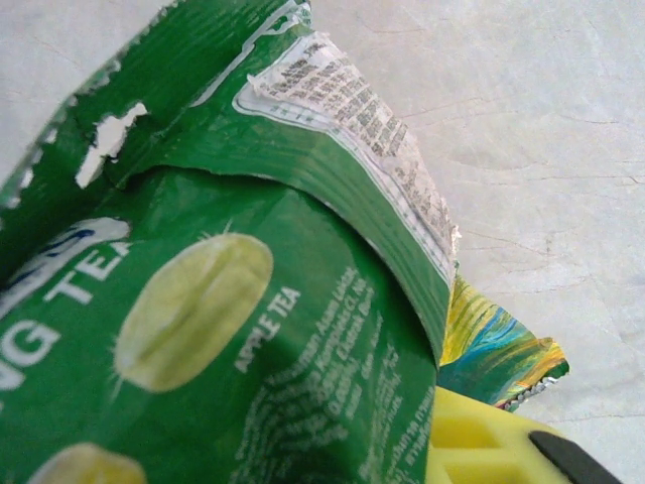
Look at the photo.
- If you measured straight from the point at (x=590, y=367) to the green packet located at (x=252, y=303) with a ruler, what would you get? A rough figure will do.
- The point at (x=590, y=367) and the green packet located at (x=252, y=303) are 10 inches apart.
- I'd like the distance from the camera to the green packet located at (x=252, y=303). A rough figure will do.
- Relative to the camera, the green packet located at (x=252, y=303) sits at a depth of 2 inches.
- Taking the point at (x=590, y=367) as the reference, how far behind it is the point at (x=28, y=62) in depth? A rough figure will do.
- The range offset of the point at (x=28, y=62) beyond the point at (x=590, y=367) is 6 inches.
- How far is the point at (x=346, y=166) located from the point at (x=175, y=143)? A rough figure will do.
- The vector from the point at (x=346, y=166) to the point at (x=175, y=143) has a length of 1 inch.
- Measure how far the point at (x=534, y=191) and the point at (x=340, y=101) are from each other. A rough figure will do.
- In the real scene, the point at (x=534, y=191) and the point at (x=340, y=101) are separated by 9 inches, point to point.
- Taking the point at (x=346, y=166) as the closer one, how much farther is the point at (x=534, y=191)? A rough figure will do.
- Subtracting the depth of the point at (x=346, y=166) from that of the point at (x=534, y=191) gives 7 inches.
- Camera distance of the point at (x=340, y=101)? A rough figure will do.
- The image puts the point at (x=340, y=101) at a depth of 3 inches.
